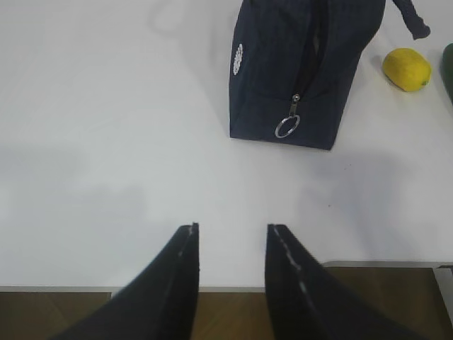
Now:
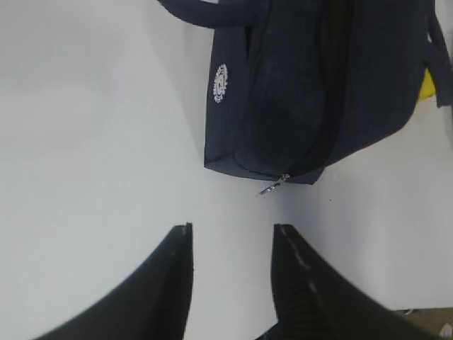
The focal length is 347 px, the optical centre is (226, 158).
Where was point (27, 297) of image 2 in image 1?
[58, 191]
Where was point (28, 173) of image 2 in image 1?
[78, 100]
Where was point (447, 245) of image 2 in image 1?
out of view
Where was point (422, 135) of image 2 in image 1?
[434, 88]
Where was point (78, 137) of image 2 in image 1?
[123, 79]
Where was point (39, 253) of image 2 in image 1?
[76, 156]
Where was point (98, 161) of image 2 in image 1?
[137, 94]
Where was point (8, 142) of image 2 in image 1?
[66, 81]
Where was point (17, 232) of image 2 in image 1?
[60, 140]
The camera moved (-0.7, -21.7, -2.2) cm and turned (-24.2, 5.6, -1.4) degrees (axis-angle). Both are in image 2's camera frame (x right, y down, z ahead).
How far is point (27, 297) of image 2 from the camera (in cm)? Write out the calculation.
Same point in image 1: (58, 191)
Lens distortion: small
Without the rotation = (58, 191) rotated by (24.2, -5.6, 1.4) degrees = (4, 32)
Disparity in y = 32 − 297 = -265 px
Pixels from centre = 32 − 158 = -126 px
Depth = (focal length × move down − pixels from centre × move ahead) ÷ disparity = (347 × (-21.7) − (-126) × (-2.2)) ÷ (-265) = (-7529.9 − 277.2) ÷ (-265) = -7807.1 ÷ (-265) = 29.5 cm
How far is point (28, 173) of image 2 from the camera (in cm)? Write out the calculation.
Same point in image 1: (78, 100)
Lens distortion: small
Without the rotation = (78, 100) rotated by (24.2, -5.6, 1.4) degrees = (5, -88)
Disparity in y = -88 − 173 = -261 px
Pixels from centre = -88 − 158 = -246 px
Depth = (focal length × move down − pixels from centre × move ahead) ÷ disparity = (347 × (-21.7) − (-246) × (-2.2)) ÷ (-261) = (-7529.9 − 541.2) ÷ (-261) = -8071.1 ÷ (-261) = 30.9 cm
